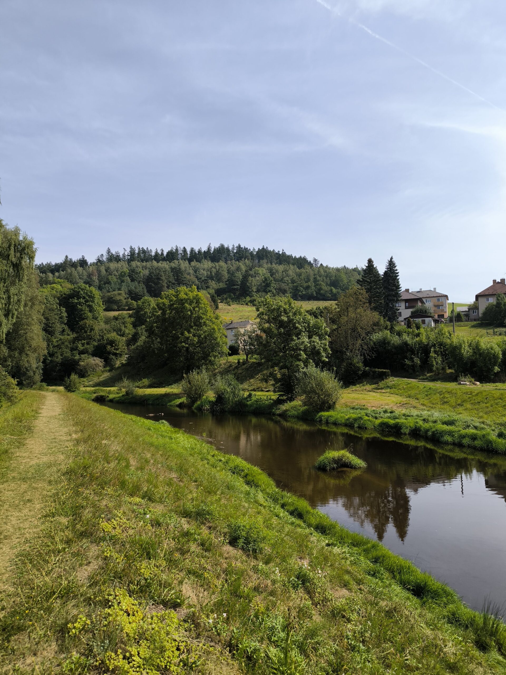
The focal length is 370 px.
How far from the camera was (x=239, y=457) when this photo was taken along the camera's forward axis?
1970cm

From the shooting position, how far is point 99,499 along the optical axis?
24.7ft

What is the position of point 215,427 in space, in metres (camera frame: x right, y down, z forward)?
(-3.10, 7.40, 30.45)

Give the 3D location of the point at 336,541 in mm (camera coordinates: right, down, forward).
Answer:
(2355, 5720, 10422)

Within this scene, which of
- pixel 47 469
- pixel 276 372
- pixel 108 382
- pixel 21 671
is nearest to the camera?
pixel 21 671

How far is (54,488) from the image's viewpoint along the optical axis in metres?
7.79

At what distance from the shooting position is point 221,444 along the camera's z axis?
23828 millimetres

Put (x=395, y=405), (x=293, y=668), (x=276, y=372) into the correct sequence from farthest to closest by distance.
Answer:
1. (x=276, y=372)
2. (x=395, y=405)
3. (x=293, y=668)

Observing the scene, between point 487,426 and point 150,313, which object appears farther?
point 150,313

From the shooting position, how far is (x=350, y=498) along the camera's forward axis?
14.8 meters

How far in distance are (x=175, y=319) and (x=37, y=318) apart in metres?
20.4

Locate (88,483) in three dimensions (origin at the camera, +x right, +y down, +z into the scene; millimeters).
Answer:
(-3671, 3253, 8297)

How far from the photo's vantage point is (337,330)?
5162cm

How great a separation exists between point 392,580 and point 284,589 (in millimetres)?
3578

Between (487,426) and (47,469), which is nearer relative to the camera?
(47,469)

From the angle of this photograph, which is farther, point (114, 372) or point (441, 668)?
point (114, 372)

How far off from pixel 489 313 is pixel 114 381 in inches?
2708

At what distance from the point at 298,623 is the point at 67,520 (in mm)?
4155

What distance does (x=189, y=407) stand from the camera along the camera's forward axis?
4306 cm

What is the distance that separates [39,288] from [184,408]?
1039 inches

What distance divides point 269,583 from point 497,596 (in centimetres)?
608

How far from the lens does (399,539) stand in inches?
453

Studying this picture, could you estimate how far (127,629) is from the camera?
4.20m
